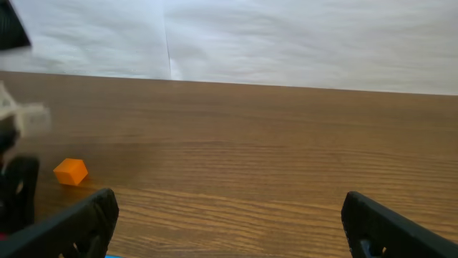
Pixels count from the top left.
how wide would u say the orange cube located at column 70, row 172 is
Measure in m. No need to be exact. 0.04
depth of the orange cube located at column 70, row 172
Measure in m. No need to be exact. 0.32
